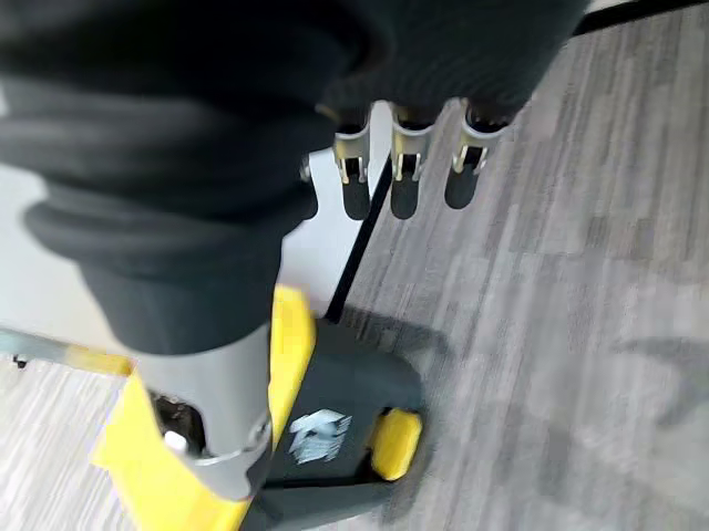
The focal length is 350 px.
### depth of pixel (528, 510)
It's roughly 53.8 cm from the lens.

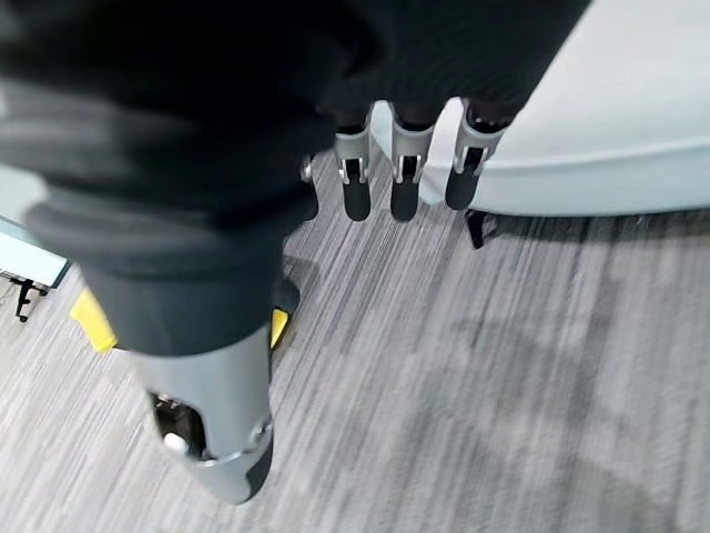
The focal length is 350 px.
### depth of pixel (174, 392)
It's roughly 6.2 cm from the lens.

